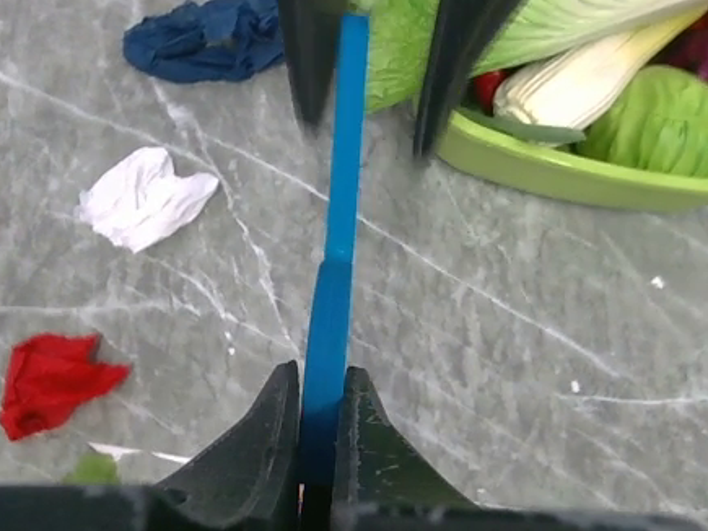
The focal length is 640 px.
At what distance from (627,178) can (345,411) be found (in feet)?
1.10

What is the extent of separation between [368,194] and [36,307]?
0.23 metres

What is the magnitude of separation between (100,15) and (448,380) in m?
0.36

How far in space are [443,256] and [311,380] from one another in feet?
1.08

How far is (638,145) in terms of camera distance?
40.5cm

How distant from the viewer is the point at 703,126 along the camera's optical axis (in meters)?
0.40

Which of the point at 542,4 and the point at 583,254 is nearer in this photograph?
the point at 542,4

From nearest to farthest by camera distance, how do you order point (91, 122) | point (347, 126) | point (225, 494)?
point (225, 494), point (347, 126), point (91, 122)

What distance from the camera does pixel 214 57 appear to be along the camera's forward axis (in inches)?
17.98

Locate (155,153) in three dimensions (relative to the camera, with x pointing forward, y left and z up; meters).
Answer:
(0.417, 0.129, 0.072)

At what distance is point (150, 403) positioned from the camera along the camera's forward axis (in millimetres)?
377

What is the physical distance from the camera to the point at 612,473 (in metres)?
0.40

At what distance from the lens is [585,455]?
0.40m

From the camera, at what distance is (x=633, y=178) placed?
1.282 feet

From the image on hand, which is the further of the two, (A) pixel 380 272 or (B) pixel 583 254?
(B) pixel 583 254

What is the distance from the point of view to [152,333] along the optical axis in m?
0.39

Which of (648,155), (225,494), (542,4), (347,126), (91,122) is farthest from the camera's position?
(91,122)

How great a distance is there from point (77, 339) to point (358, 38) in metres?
0.28

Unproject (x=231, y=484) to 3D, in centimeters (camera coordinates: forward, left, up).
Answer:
(7.9, 1.5, -2.8)

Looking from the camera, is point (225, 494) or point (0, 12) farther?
point (0, 12)

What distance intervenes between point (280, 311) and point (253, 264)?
0.121ft

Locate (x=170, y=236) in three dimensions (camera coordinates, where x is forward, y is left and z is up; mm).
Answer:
(418, 120, 18)

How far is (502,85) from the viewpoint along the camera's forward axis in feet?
1.33
